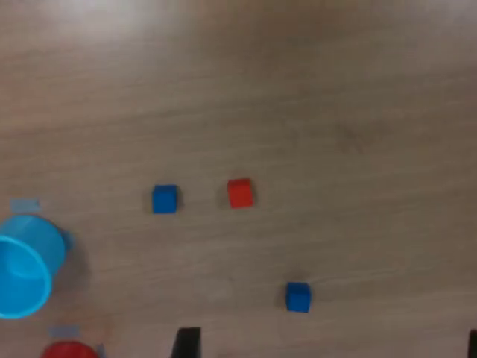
To fit around the red cube @ (241, 195), the fingers should spread 2.6 cm.
Measured in 3D, the distance from the blue cup @ (32, 244) to the dark-blue cube @ (299, 291) is 30.8 cm.
To fit around the dark-blue cube @ (299, 291), the fingers should spread 3.1 cm.
